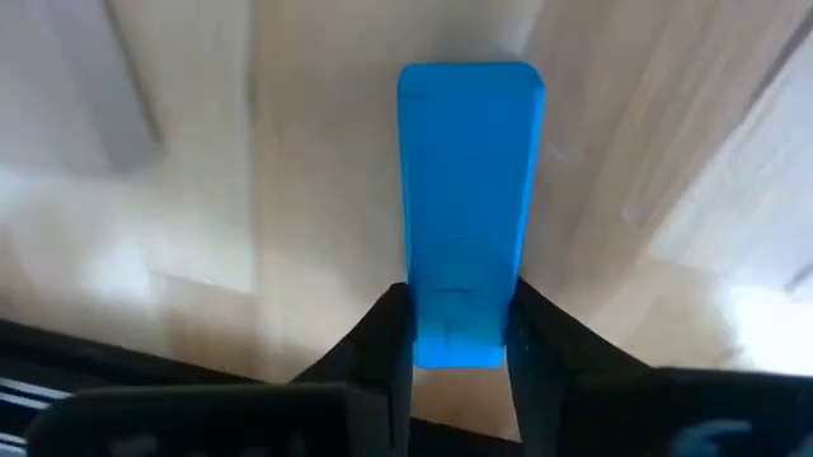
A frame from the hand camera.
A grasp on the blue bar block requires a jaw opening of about 0.9 inches.
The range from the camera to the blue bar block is 3.0 inches.
